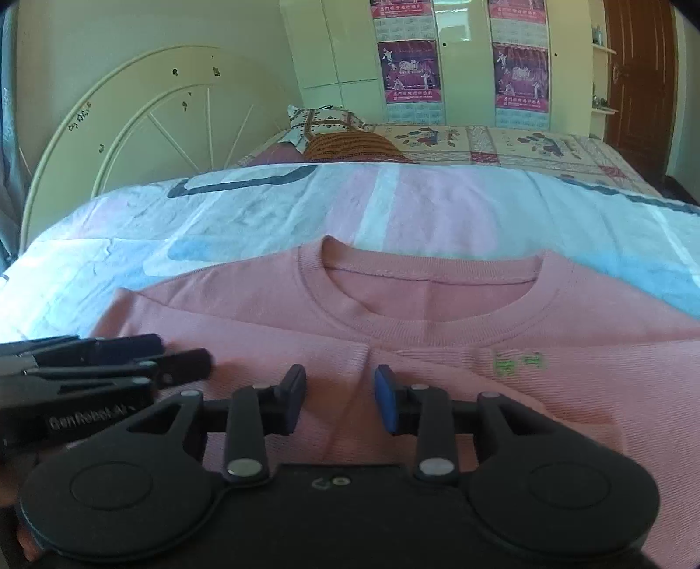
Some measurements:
### Does the spot at (x=402, y=369) or the spot at (x=276, y=314) sit farther from the camera?
the spot at (x=276, y=314)

### Is the gap between the camera and the spot at (x=594, y=320) smaller than 10 inches? Write 1 for yes and 0 for no.
1

### Of the two, the spot at (x=382, y=97) and the spot at (x=244, y=142), which is closest to the camera?
the spot at (x=244, y=142)

### Please identify which of the spot at (x=495, y=400) and the spot at (x=365, y=419) is nearest the camera.
the spot at (x=495, y=400)

### How much is the distance from the spot at (x=402, y=369) to the spot at (x=365, y=419)?
approximately 1.3 inches

### Estimate the real-world distance between the spot at (x=495, y=400) and the spot at (x=276, y=314).
approximately 6.4 inches

### Distance between the spot at (x=382, y=97) and the spot at (x=594, y=320) please
approximately 89.1 inches

